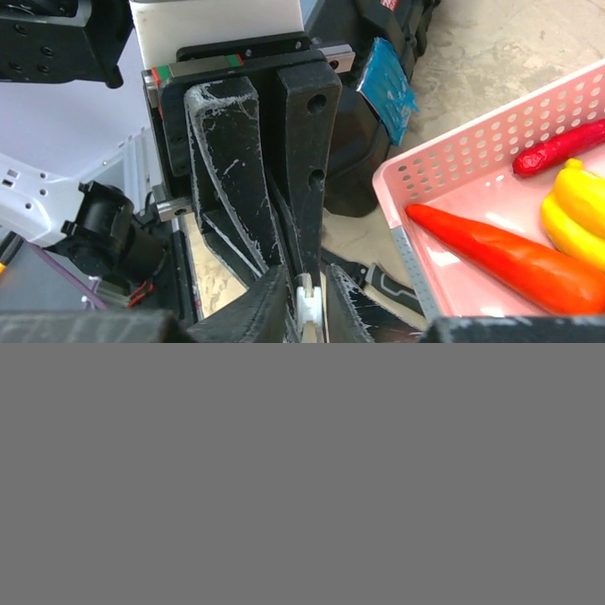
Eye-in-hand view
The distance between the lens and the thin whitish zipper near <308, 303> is six inches.
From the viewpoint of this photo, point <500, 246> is twelve inches away.
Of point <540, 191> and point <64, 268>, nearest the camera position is point <540, 191>.
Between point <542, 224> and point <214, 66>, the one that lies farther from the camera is point <542, 224>.
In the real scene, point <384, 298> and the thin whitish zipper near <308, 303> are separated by nine inches, point to point.
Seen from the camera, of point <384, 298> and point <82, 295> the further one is point <82, 295>.
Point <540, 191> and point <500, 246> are three inches apart.
